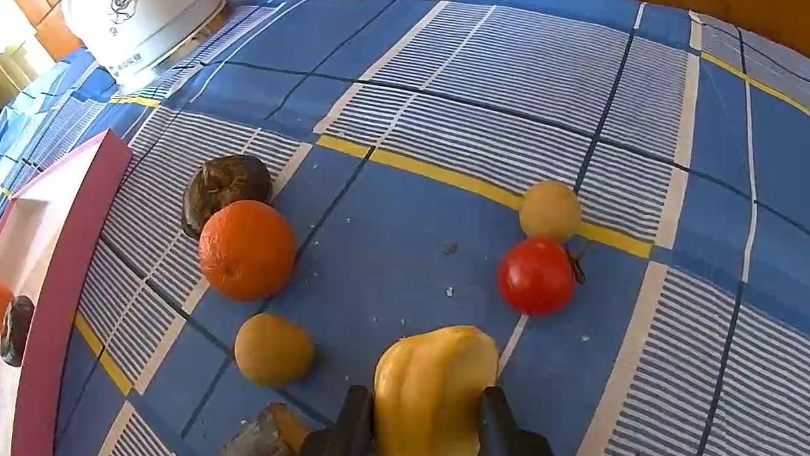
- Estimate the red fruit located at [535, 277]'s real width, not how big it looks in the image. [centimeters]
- 2.5 cm or so.
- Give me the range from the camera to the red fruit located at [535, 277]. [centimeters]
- The camera is 12.8 cm from the red fruit located at [535, 277].
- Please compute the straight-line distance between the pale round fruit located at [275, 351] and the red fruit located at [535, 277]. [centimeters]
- They're about 8.9 cm apart.
